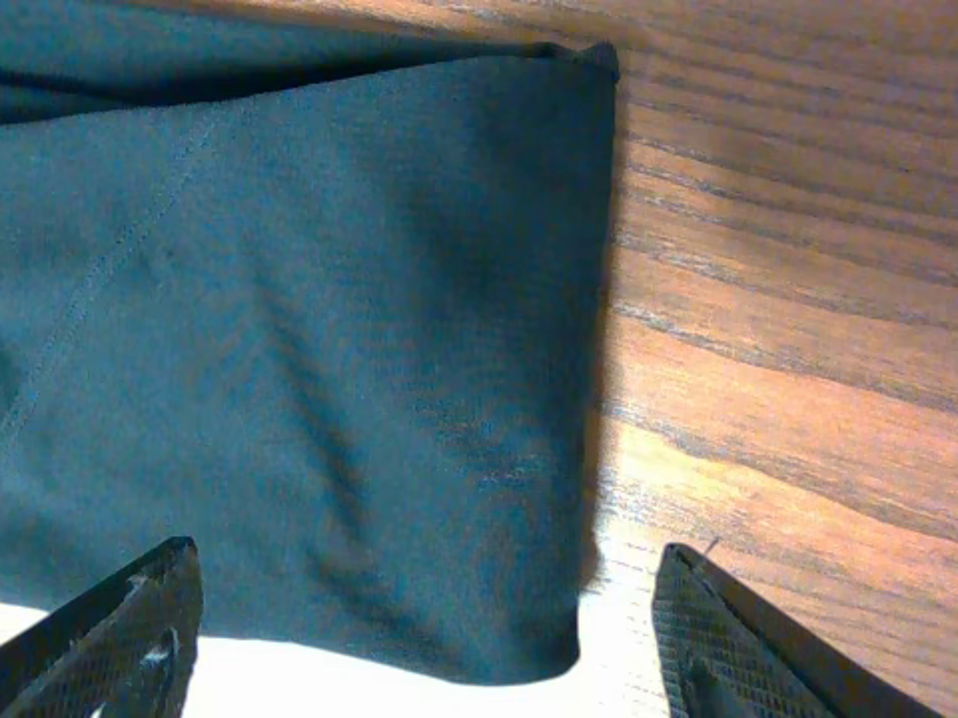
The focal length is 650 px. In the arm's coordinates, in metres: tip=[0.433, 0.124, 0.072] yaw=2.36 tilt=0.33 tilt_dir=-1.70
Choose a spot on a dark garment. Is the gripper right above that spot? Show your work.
Dark garment: pixel (202, 242)
Going straight down, the gripper lands at: (487, 448)
Gap right in the picture ~ -0.081 m
Gap up in the picture ~ 0.051 m
Picture right, in the arm's axes = (cos(yaw), sin(yaw)) = (cos(2.36), sin(2.36)) = (-0.710, 0.704)
Picture up, in the arm's axes = (-sin(yaw), cos(yaw)) = (-0.704, -0.710)
Move = gap right * picture right + gap up * picture up = -0.081 * (-0.710, 0.704) + 0.051 * (-0.704, -0.710) = (0.022, -0.093) m
Goal = tip + move = (0.433, 0.124) + (0.022, -0.093) = (0.455, 0.031) m
Distance to move = sqrt(0.022**2 + (-0.093)**2) = 0.096 m
Lined up (within 0.02 m)? 0.096 >= 0.02, so no
